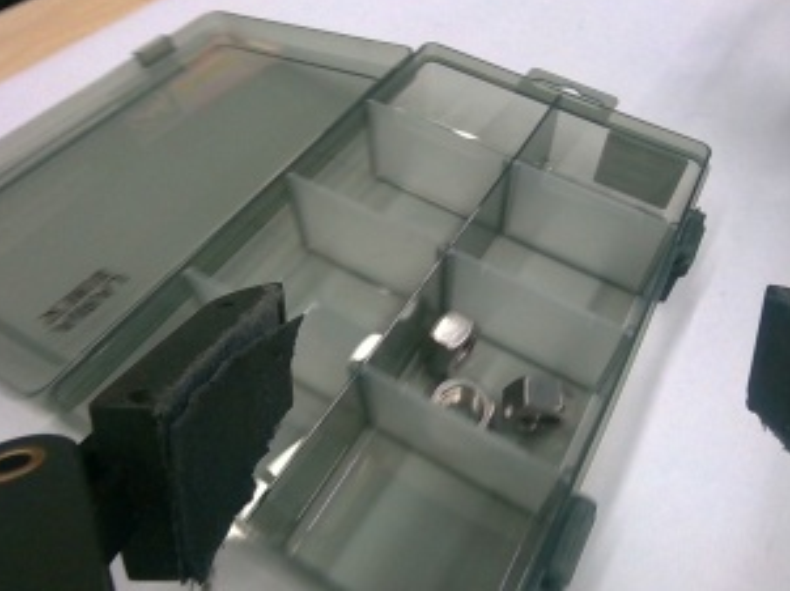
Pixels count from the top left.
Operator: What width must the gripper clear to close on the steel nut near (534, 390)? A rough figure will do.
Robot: about 2 centimeters
